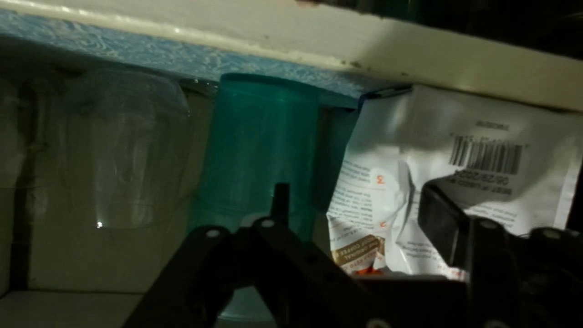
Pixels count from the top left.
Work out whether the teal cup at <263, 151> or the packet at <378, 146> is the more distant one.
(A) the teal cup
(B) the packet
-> (A) the teal cup
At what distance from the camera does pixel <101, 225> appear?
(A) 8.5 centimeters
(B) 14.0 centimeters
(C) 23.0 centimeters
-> (C) 23.0 centimeters
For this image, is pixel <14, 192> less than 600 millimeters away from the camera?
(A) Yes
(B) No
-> (A) Yes
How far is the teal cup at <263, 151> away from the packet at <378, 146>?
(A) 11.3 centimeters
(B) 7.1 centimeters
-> (B) 7.1 centimeters
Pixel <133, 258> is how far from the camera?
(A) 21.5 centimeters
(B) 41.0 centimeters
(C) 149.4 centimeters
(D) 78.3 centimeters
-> (B) 41.0 centimeters
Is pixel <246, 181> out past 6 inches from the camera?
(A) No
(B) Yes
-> (B) Yes
